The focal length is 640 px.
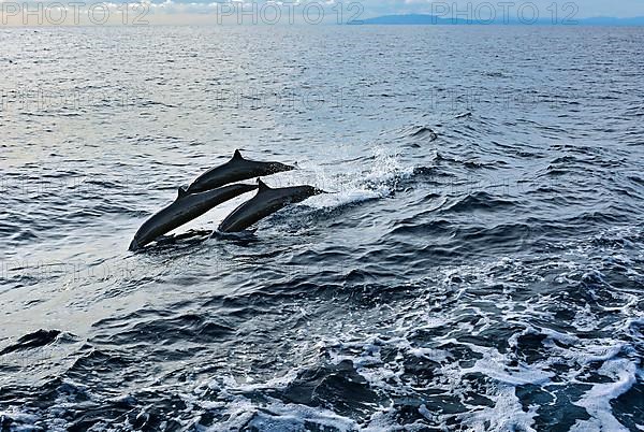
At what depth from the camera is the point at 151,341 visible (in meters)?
11.6

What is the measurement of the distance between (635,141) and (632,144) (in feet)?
3.13

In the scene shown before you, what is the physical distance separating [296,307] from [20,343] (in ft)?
16.7

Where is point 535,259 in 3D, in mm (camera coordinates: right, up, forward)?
(4952, -1010, 14914)

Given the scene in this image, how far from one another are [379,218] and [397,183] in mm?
4364

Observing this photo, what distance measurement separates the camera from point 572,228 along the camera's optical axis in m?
17.2

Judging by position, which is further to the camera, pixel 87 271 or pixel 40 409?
pixel 87 271

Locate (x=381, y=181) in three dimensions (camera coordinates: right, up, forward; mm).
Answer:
(2121, 1242, 22844)

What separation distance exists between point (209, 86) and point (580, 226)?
48988 mm

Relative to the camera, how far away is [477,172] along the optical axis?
79.1 ft

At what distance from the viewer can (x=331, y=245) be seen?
16.4m

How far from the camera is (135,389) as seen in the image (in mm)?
9867

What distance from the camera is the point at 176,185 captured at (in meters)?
24.1

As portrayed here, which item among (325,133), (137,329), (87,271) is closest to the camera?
(137,329)

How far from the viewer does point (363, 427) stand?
8953mm

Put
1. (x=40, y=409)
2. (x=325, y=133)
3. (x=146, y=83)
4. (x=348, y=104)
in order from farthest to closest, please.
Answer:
(x=146, y=83) > (x=348, y=104) > (x=325, y=133) > (x=40, y=409)

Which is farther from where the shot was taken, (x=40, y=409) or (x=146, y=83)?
(x=146, y=83)

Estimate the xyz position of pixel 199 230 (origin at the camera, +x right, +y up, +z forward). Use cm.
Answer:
(-346, -41, 1806)

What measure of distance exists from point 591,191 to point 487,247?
6.98 m

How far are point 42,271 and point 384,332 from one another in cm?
869

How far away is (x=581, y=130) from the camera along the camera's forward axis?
109 feet

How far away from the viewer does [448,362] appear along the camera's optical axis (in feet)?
34.7

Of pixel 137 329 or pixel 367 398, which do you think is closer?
pixel 367 398
